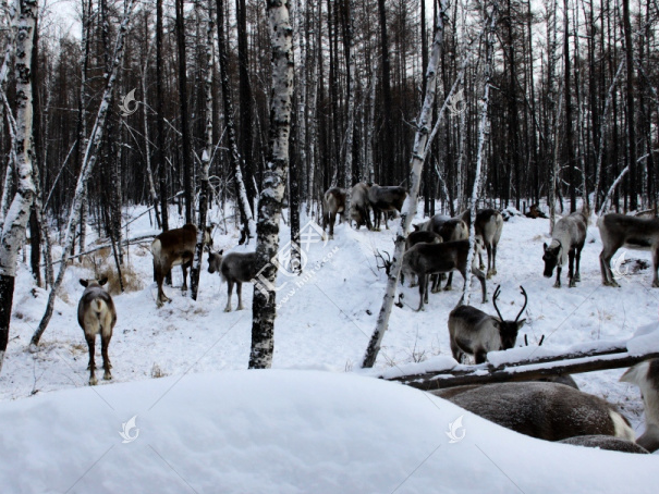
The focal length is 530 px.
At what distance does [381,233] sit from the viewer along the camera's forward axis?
17321mm

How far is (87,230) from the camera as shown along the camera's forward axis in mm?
26190

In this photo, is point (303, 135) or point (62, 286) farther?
point (303, 135)

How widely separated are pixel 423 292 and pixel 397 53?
62.8 ft

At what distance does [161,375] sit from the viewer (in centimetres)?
772

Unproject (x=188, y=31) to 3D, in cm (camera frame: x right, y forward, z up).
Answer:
(-642, 2385, 981)

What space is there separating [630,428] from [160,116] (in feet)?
46.1

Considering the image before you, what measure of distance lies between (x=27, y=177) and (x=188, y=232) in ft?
23.3

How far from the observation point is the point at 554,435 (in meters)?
3.71

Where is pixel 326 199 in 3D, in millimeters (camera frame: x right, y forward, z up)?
(-135, 16809, 1498)

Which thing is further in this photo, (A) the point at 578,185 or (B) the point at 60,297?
(A) the point at 578,185

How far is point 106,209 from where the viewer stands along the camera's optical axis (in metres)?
15.3

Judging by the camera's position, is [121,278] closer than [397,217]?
Yes

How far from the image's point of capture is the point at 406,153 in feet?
119

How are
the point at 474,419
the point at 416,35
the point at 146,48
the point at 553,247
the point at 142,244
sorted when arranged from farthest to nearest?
the point at 416,35, the point at 146,48, the point at 142,244, the point at 553,247, the point at 474,419

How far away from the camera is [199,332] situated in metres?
10.3

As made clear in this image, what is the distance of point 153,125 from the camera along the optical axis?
2827cm

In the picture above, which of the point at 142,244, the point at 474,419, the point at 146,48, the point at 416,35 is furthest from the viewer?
the point at 416,35

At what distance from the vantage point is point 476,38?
39.4 feet

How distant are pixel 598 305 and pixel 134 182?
1228 inches

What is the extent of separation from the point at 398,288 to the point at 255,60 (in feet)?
66.3

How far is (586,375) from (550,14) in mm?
19412

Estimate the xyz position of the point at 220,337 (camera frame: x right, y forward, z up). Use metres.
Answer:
(-2.10, 9.92, -1.74)
